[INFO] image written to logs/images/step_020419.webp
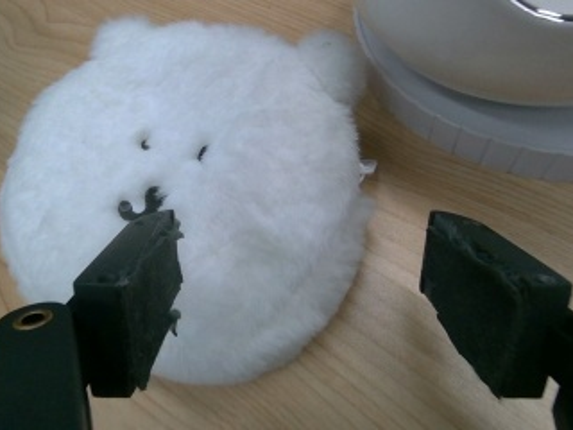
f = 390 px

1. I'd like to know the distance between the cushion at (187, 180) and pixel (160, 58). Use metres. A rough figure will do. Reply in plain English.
Measured in 3D, the distance from the cushion at (187, 180) to pixel (160, 58) is 0.06 m.
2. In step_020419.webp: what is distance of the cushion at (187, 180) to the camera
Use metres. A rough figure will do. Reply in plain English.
The camera is separated from the cushion at (187, 180) by 0.13 m.
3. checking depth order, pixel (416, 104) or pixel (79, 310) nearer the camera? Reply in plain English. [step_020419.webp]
Between pixel (416, 104) and pixel (79, 310), the lens is nearest to pixel (79, 310).
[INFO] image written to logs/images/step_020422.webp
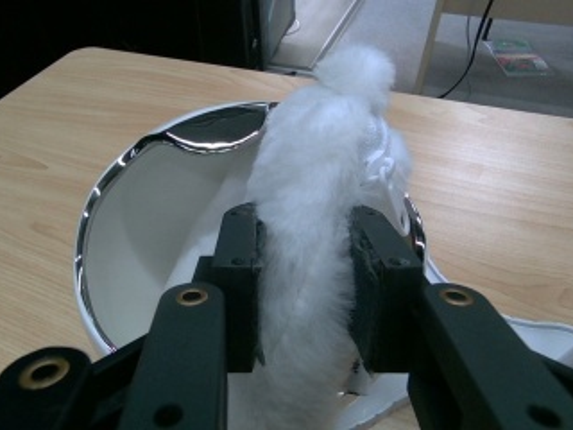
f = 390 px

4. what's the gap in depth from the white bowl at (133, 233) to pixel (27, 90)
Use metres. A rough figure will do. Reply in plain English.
Relative to the white bowl at (133, 233), pixel (27, 90) is further back by 0.21 m.
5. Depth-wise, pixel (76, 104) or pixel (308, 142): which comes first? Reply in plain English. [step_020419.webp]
Comparing pixel (76, 104) with pixel (308, 142), the nearer to the camera is pixel (308, 142).
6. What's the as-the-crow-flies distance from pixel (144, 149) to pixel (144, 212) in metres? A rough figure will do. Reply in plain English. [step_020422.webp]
As the crow flies, pixel (144, 149) to pixel (144, 212) is 0.04 m.
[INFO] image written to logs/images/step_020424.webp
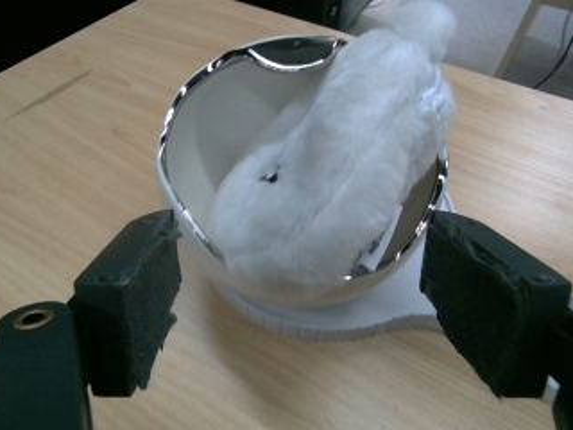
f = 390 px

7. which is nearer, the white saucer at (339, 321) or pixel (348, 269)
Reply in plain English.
In the comparison between the white saucer at (339, 321) and pixel (348, 269), the closer to the camera is pixel (348, 269).
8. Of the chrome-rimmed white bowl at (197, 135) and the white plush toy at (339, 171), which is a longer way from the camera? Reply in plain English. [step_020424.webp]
Checking the chrome-rimmed white bowl at (197, 135) against the white plush toy at (339, 171), the farther from the camera turns out to be the chrome-rimmed white bowl.
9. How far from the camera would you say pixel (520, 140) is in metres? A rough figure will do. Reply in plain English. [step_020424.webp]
Seen from the camera, pixel (520, 140) lies at a depth of 0.32 m.
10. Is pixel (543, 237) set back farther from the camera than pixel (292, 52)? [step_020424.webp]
Yes.
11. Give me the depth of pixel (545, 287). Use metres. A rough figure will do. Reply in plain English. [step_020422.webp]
Pixel (545, 287) sits 0.23 m from the camera.
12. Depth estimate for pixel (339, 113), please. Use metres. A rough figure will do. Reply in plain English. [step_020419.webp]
Seen from the camera, pixel (339, 113) lies at a depth of 0.13 m.
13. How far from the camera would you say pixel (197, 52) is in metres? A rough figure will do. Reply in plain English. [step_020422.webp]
From the lens, pixel (197, 52) is about 1.29 m away.
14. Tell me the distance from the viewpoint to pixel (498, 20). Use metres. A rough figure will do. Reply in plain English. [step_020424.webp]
Pixel (498, 20) has a depth from the camera of 1.73 m.
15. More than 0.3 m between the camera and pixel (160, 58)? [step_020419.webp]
No.
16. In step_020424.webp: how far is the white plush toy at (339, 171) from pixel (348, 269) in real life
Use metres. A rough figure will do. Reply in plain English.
The 3D distance between pixel (348, 269) and the white plush toy at (339, 171) comes to 0.03 m.
